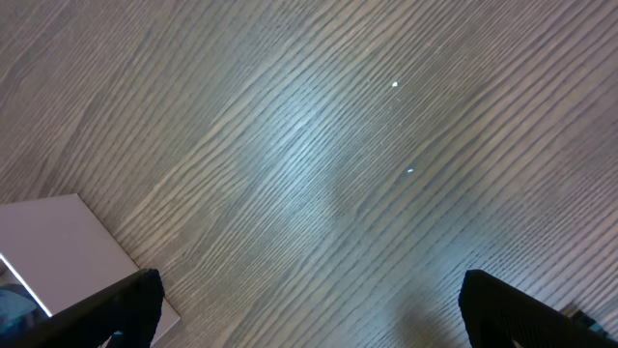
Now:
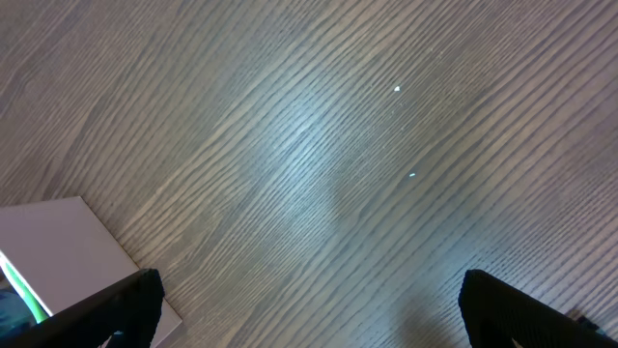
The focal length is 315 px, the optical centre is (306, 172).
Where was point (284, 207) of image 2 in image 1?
[282, 203]
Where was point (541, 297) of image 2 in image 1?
[538, 292]
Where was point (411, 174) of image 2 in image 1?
[409, 170]
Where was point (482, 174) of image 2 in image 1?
[480, 169]
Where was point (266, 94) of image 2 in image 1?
[263, 90]
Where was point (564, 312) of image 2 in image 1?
[561, 308]
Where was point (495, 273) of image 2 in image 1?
[493, 268]
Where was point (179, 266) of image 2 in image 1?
[176, 263]
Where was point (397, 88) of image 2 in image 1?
[395, 83]
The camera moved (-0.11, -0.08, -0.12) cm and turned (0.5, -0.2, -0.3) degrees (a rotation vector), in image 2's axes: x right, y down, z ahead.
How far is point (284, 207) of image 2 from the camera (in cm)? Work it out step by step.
Match in image 1: (282, 203)
Lens distortion: small
Corrected for the turn = (282, 203) rotated by (-0.5, 0.2, 0.3) degrees = (283, 206)
Shift in x = 283 - 284 = -1 px, too small to triangulate
Depth: about 31.7 cm
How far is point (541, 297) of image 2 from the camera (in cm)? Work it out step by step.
Match in image 1: (538, 292)
Lens distortion: small
Corrected for the turn = (538, 292) rotated by (-0.5, 0.2, 0.3) degrees = (540, 297)
Shift in x = 540 - 541 = -1 px, too small to triangulate
Depth: about 28.2 cm
